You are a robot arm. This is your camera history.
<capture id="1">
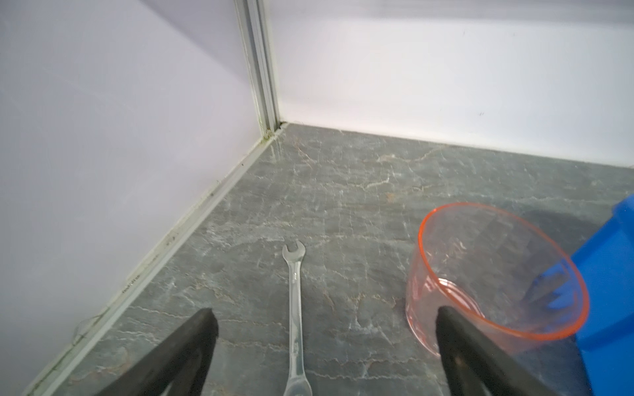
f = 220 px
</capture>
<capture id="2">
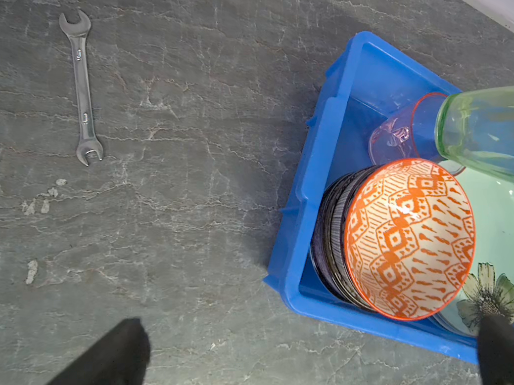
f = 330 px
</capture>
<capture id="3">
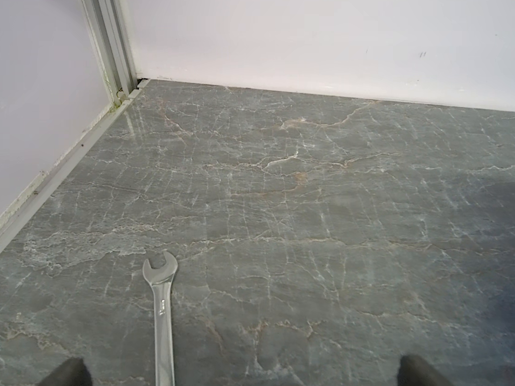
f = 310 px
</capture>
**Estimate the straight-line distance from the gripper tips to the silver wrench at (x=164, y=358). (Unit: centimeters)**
10.6 centimeters

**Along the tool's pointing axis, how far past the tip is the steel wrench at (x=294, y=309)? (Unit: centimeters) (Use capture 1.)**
7.6 centimeters

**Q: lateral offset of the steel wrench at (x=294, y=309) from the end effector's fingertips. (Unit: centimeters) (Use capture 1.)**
left 2.2 centimeters

